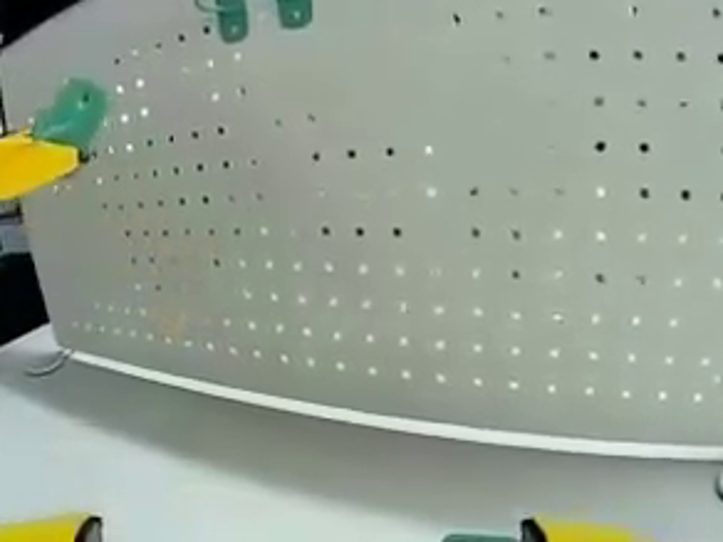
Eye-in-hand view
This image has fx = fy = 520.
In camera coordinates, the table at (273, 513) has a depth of 0.306 metres.
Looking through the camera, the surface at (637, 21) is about 0.236 metres away.
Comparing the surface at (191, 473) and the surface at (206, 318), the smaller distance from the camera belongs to the surface at (191, 473).
